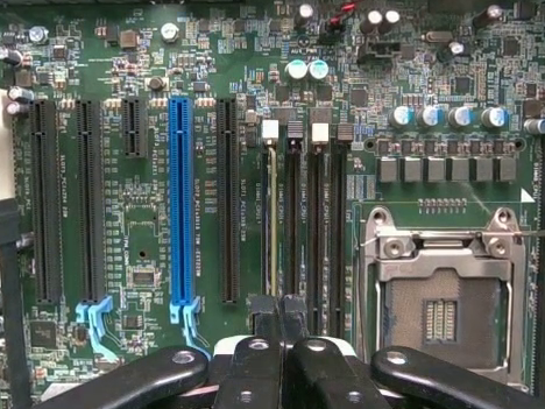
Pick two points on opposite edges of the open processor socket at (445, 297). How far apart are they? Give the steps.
Physical size ≈ 7.3 cm
Edges: (366, 296), (524, 298)
Size in the image = √((524 - 366)² + (298 - 296)²) = 158 px
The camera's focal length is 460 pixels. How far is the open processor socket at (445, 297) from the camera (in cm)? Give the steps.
Distance = focal length × physical size / size in the image = 460 × 7.3 / 158 = 21.3 cm
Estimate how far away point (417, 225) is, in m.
0.208
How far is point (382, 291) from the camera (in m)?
0.207
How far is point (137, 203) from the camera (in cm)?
21.0
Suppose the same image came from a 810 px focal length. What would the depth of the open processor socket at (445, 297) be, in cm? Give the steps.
Distance = focal length × physical size / size in the image = 810 × 7.3 / 158 = 37.4 cm
